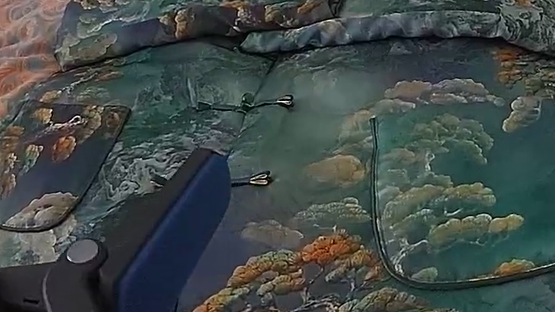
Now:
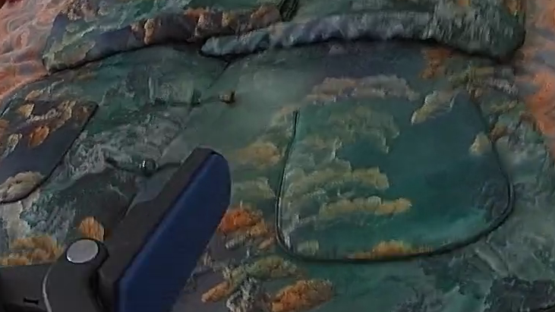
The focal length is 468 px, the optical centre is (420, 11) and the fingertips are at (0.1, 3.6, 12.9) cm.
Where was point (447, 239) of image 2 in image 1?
out of view
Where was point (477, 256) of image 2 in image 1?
out of view
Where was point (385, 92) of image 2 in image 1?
[466, 98]
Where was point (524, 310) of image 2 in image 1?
out of view
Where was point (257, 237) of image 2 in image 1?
[359, 266]
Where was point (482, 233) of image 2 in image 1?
out of view
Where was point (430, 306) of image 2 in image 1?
out of view
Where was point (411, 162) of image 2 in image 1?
[511, 174]
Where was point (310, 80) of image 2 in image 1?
[379, 83]
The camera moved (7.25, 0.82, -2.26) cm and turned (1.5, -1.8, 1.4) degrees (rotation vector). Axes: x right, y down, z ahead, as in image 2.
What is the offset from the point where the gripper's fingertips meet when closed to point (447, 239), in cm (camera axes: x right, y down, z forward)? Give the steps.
Same point in image 1: out of view, so can't triangulate
Estimated depth ~ 22.7 cm
Right of the camera ~ 1.5 cm
Down from the camera ~ 12.1 cm
Offset = (right, down, depth) - fingertips = (1.5, 12.1, 22.7) - (0.1, 3.6, 12.9) = (1.4, 8.5, 9.8) cm
Between the fingers? no
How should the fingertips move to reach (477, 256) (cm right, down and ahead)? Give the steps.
Same point in image 1: out of view, so can't triangulate
Estimated depth ~ 21.2 cm
Right of the camera ~ 2.9 cm
Down from the camera ~ 12.4 cm
Offset = (right, down, depth) - fingertips = (2.9, 12.4, 21.2) - (0.1, 3.6, 12.9) = (2.8, 8.8, 8.3) cm
Between the fingers? no
